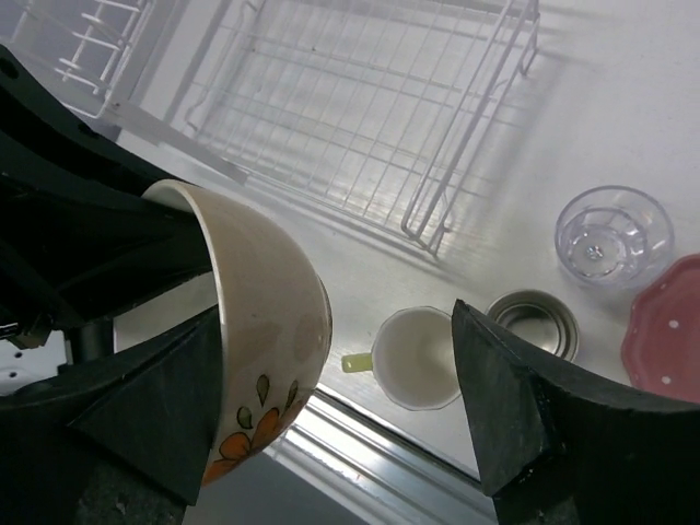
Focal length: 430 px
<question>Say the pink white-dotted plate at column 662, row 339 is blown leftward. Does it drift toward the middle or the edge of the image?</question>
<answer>the middle</answer>
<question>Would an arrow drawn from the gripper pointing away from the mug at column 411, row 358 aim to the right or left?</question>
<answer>left</answer>
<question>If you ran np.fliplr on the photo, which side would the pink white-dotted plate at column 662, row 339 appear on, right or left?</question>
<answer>left</answer>
